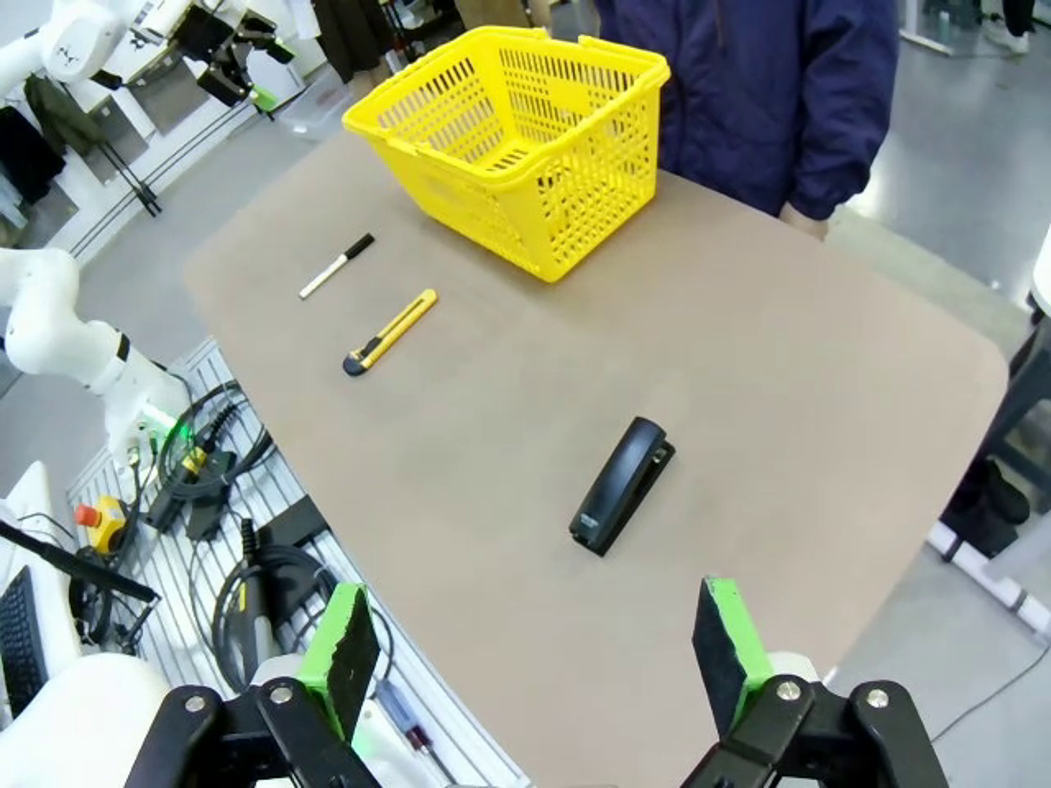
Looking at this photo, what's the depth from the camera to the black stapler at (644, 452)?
About 48 cm
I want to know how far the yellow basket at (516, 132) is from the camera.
About 83 cm
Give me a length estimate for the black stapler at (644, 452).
About 12 cm
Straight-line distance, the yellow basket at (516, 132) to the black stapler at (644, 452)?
About 58 cm
